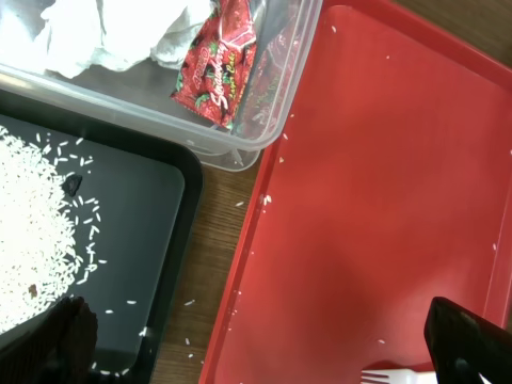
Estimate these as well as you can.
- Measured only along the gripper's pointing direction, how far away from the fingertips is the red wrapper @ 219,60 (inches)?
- approximately 9 in
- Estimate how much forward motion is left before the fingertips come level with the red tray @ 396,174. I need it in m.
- approximately 0.24 m
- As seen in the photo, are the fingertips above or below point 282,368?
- above
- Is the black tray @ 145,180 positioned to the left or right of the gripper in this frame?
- left
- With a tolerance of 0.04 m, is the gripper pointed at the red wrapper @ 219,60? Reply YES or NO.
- NO
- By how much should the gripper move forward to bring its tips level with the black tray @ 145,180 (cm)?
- approximately 17 cm
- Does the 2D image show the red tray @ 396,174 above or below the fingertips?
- above
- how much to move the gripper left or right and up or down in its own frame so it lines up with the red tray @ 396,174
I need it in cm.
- 13 cm to the right, 6 cm down
